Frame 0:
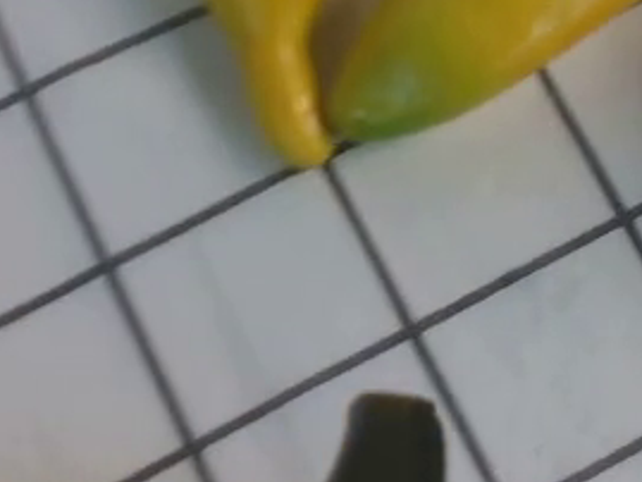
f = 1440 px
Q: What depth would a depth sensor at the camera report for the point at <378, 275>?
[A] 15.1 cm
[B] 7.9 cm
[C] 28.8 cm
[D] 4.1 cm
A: [C]
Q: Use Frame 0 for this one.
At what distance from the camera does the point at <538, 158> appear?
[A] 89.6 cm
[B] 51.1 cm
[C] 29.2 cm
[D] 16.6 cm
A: [C]
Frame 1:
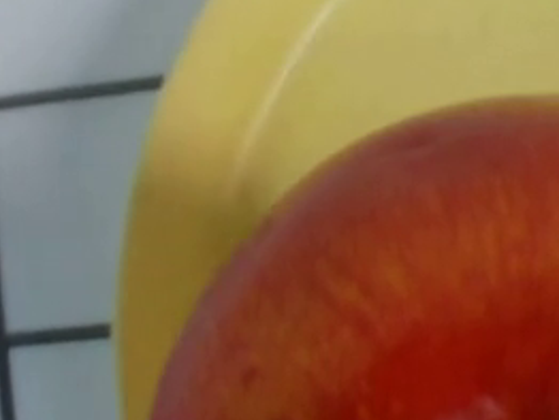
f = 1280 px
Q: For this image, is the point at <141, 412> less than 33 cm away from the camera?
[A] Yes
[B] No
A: [A]
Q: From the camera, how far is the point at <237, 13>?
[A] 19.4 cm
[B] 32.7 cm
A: [A]
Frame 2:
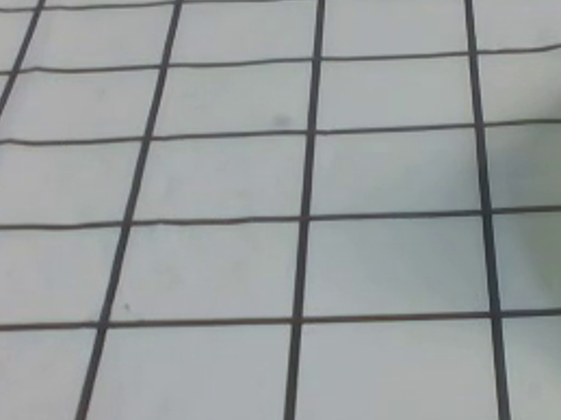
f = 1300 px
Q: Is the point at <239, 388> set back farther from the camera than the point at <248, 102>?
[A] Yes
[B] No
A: [B]
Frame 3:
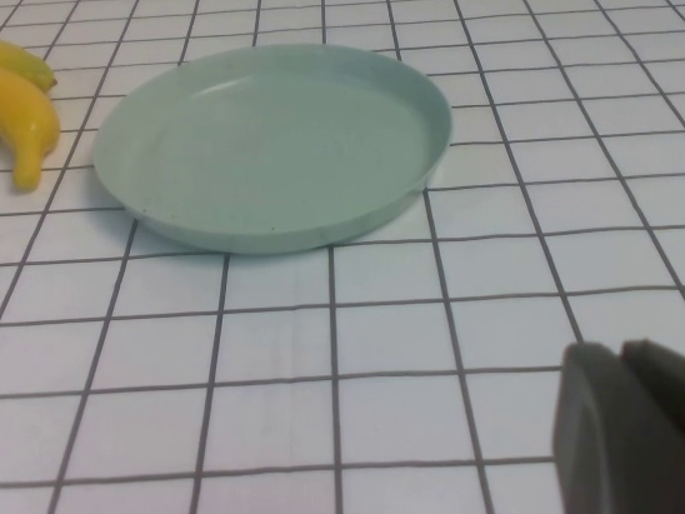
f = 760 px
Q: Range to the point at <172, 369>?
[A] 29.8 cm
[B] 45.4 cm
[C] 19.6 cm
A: [A]
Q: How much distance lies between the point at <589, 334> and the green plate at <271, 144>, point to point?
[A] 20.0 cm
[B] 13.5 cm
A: [A]
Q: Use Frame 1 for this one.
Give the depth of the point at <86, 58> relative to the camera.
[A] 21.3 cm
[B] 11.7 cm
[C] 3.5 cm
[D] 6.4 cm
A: [A]
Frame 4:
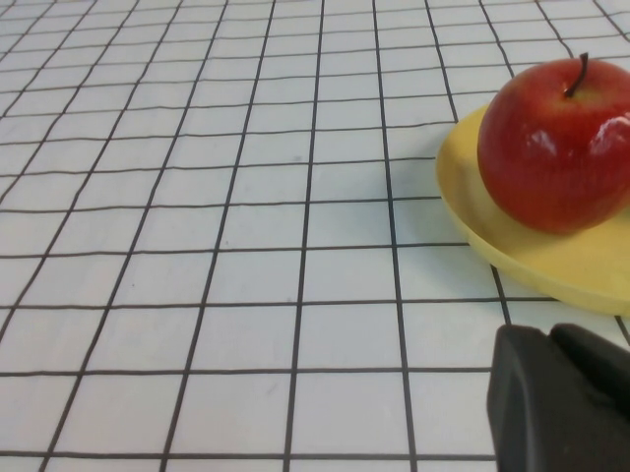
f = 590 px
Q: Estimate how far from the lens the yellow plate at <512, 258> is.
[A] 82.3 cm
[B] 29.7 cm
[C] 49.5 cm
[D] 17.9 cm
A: [B]
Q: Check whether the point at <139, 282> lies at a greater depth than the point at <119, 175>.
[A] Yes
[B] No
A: [B]
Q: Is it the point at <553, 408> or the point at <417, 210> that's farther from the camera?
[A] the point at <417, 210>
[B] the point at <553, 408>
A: [A]
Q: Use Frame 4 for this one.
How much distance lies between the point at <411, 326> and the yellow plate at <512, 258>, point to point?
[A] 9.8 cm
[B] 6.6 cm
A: [B]
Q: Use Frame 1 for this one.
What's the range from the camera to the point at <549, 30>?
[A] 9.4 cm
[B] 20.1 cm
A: [B]
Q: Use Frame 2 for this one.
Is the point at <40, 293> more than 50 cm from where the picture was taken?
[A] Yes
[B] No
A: [B]
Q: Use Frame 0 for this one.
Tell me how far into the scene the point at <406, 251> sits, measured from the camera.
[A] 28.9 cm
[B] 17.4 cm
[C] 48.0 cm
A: [A]
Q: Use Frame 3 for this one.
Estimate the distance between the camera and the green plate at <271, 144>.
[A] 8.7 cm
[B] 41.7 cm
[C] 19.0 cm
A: [B]
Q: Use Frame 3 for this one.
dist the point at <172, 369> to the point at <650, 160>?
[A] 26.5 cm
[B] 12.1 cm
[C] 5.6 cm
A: [A]
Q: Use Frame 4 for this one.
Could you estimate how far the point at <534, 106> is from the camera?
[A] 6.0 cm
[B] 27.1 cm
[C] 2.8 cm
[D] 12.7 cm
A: [B]
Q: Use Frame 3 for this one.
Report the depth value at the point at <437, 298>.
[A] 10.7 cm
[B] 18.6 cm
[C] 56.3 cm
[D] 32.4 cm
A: [D]
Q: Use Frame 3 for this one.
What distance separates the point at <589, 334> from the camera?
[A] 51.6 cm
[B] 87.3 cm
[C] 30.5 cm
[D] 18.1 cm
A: [C]
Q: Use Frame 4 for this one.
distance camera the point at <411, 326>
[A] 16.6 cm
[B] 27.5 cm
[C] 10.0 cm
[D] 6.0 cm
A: [B]
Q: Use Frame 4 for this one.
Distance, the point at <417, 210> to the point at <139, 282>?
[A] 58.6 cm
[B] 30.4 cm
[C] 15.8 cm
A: [C]
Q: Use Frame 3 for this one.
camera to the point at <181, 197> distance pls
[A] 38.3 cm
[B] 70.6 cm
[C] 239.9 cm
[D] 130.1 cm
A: [A]
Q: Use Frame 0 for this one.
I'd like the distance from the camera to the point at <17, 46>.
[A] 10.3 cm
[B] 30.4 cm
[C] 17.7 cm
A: [B]
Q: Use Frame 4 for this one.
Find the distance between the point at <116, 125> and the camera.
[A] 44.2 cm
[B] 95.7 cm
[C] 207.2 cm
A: [A]
